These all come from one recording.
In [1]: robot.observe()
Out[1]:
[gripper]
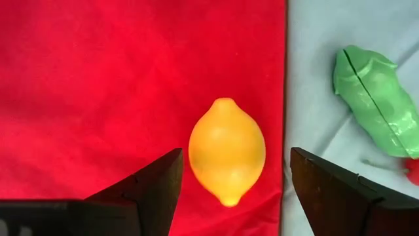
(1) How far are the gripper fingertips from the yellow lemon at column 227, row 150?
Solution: 0.6 cm
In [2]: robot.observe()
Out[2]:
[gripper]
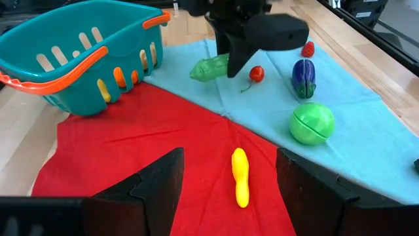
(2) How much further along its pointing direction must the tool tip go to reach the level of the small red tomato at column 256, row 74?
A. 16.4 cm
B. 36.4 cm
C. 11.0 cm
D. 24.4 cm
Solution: D. 24.4 cm
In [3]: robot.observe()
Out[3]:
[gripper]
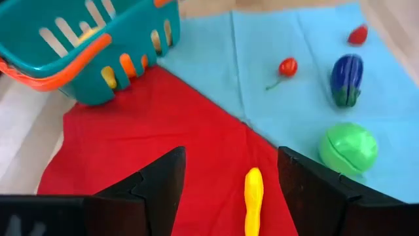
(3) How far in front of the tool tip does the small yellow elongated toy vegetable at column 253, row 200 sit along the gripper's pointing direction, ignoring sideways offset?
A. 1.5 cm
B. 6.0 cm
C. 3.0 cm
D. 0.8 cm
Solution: B. 6.0 cm
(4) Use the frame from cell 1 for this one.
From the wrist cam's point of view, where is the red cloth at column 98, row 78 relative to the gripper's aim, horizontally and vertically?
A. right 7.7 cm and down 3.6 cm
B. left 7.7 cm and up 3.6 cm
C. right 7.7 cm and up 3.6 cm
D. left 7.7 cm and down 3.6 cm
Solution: B. left 7.7 cm and up 3.6 cm
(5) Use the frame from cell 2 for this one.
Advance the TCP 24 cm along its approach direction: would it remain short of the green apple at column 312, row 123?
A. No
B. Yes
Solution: A. No
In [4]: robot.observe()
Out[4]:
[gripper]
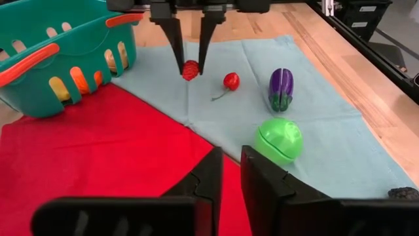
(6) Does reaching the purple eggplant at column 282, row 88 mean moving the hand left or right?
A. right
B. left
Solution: A. right
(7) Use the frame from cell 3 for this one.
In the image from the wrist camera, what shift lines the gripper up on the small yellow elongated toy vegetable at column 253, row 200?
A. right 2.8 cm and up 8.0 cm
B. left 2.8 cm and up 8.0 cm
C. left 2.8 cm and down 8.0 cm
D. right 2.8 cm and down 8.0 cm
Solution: D. right 2.8 cm and down 8.0 cm
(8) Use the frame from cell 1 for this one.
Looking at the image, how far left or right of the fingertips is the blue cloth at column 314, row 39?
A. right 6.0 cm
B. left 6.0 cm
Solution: A. right 6.0 cm
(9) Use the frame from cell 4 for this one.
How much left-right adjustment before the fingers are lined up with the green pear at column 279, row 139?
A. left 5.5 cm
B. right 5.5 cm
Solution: B. right 5.5 cm
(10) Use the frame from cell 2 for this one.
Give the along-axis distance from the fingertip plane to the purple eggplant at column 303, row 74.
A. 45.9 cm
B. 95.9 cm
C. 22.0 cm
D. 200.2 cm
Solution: C. 22.0 cm
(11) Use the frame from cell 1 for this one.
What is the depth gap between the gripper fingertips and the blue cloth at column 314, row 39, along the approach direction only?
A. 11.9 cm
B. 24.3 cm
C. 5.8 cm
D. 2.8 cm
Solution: C. 5.8 cm
